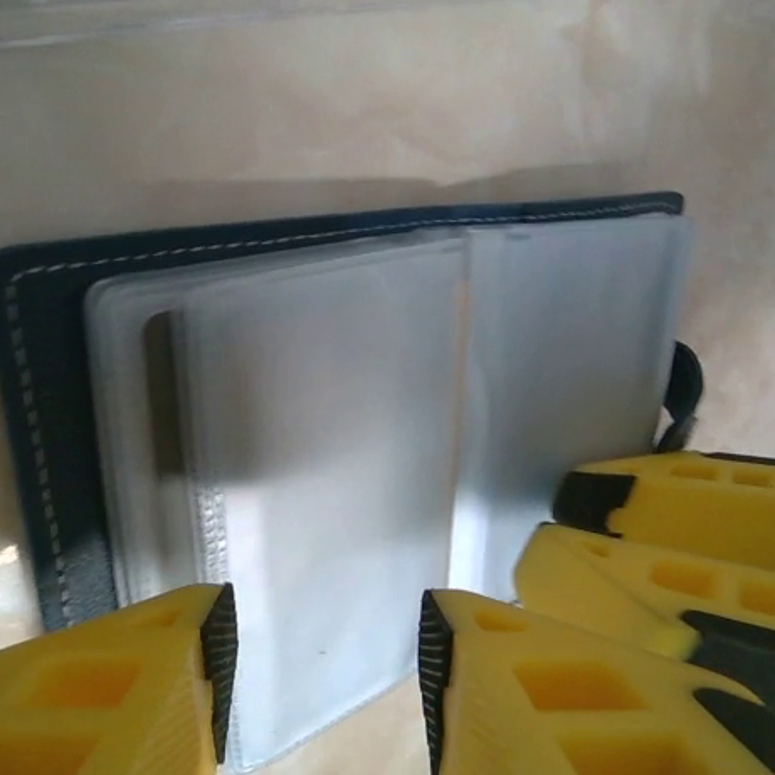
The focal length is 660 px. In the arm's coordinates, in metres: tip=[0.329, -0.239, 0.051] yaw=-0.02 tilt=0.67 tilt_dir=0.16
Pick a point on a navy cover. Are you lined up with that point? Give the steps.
Navy cover: pixel (32, 389)
Spot straight below the gripper: (249, 549)
Gap right in the picture: about -0.028 m
Gap up in the picture: about 0.030 m
Picture right, in the arm's axes = (cos(yaw), sin(yaw)) = (cos(-0.02), sin(-0.02)) = (1.000, -0.020)
Picture up, in the arm's axes = (-sin(yaw), cos(yaw)) = (0.020, 1.000)
Move = gap right * picture right + gap up * picture up = -0.028 * (1.000, -0.020) + 0.030 * (0.020, 1.000) = (-0.027, 0.031) m
Target = tip + move = (0.329, -0.239) + (-0.027, 0.031) = (0.302, -0.208) m
Distance to move = sqrt((-0.027)^2 + 0.031^2) = 0.041 m
Lined up (within 0.02 m)? 0.041 >= 0.02, so no
